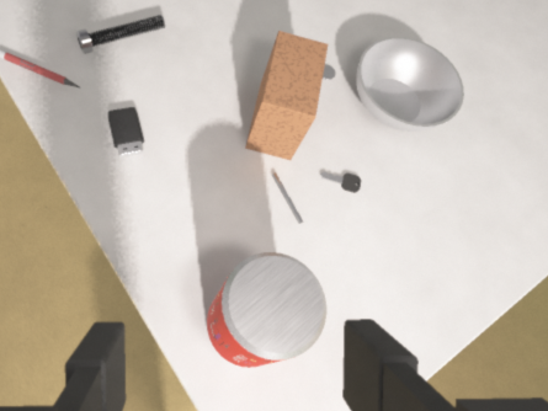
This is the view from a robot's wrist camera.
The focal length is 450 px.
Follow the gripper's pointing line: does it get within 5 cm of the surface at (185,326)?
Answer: No.
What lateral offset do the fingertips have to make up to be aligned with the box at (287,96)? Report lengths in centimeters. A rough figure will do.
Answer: Right by 7 cm.
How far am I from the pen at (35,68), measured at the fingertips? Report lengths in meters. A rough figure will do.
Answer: 0.44 m.
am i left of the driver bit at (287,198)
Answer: Yes.
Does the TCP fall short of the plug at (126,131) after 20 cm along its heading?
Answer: Yes.
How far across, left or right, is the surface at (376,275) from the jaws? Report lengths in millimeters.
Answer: Right by 161 mm.
